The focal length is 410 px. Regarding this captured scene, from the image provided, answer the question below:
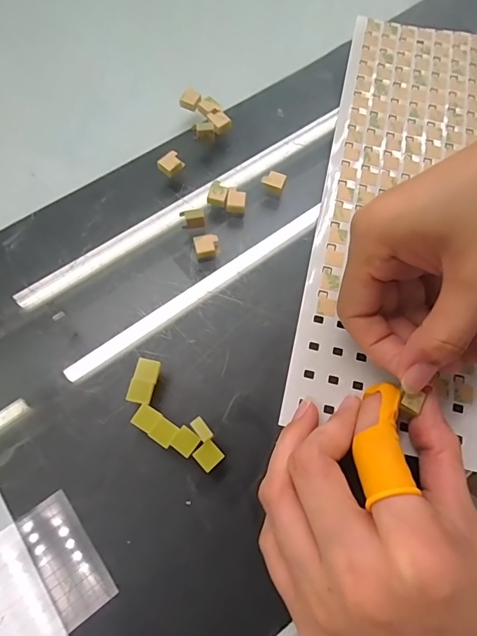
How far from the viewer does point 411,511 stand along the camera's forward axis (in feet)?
0.45

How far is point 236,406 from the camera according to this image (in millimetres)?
197

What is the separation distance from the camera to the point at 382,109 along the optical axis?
26.3 centimetres

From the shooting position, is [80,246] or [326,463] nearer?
[326,463]

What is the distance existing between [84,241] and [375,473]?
92.7 cm

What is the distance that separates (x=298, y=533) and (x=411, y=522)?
40mm

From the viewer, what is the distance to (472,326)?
0.513 feet

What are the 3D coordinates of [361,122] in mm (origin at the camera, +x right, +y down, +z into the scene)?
(77, -123, 258)

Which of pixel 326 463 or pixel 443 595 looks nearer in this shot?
pixel 443 595

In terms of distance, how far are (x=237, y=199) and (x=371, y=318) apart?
100 mm

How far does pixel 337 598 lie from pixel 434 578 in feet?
0.11

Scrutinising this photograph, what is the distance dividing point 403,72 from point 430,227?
0.585ft

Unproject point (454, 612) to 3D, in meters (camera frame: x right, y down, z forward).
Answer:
(0.066, 0.090, 0.126)

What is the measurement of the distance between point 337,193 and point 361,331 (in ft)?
0.31

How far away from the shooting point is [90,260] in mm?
930

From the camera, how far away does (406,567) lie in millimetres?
126

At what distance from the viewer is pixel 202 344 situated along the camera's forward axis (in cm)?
20.5

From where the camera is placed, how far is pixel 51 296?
0.91 meters

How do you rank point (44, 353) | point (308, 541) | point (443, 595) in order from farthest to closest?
point (44, 353) > point (308, 541) > point (443, 595)

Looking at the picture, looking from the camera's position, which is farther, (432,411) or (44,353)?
(44,353)

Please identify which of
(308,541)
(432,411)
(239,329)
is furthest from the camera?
(239,329)

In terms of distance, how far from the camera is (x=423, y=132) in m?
0.25

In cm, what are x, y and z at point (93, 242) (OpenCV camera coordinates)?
(-33.9, -17.6, 96.1)
